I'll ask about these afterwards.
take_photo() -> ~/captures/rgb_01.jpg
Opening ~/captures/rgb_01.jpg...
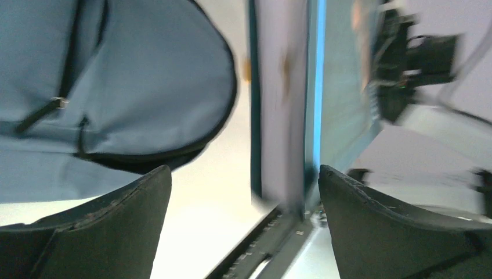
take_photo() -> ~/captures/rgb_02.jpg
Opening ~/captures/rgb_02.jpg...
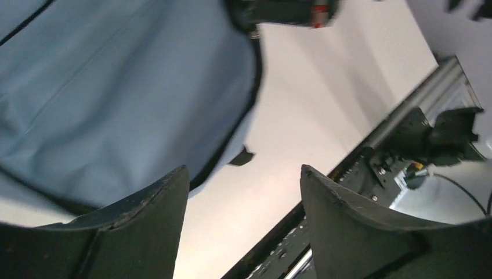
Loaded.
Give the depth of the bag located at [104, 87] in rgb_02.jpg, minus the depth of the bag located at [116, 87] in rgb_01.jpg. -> -7.7 cm
